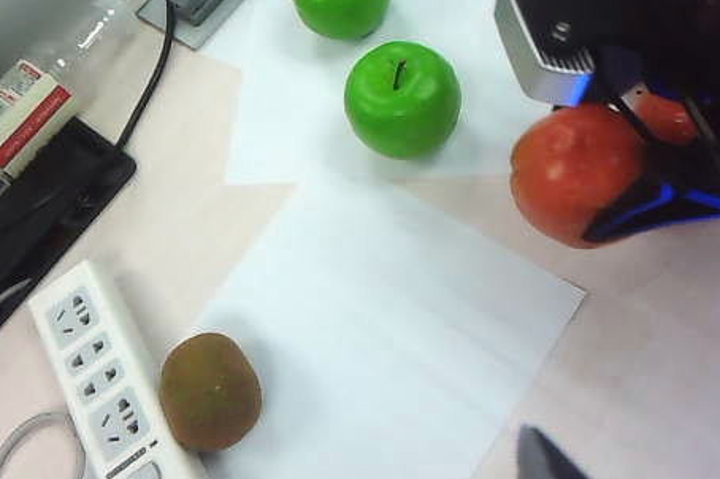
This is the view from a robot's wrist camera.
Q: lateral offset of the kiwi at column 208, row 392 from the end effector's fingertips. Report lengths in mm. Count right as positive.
-52

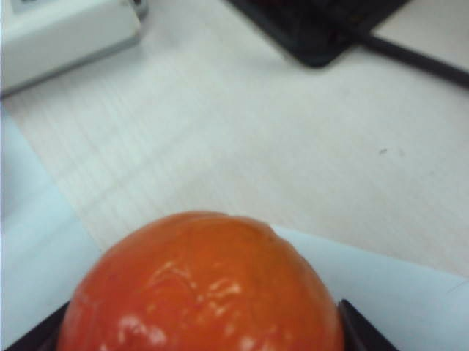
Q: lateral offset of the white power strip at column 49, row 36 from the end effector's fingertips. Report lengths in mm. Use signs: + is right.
-84

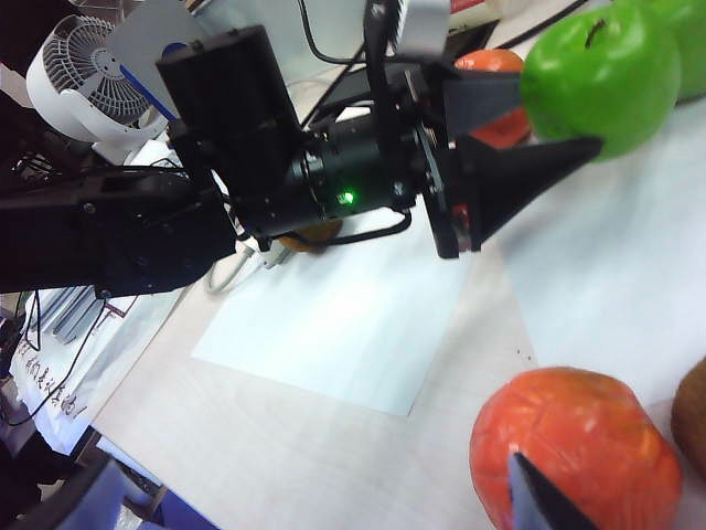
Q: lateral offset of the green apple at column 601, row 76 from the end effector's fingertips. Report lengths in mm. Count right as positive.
+126

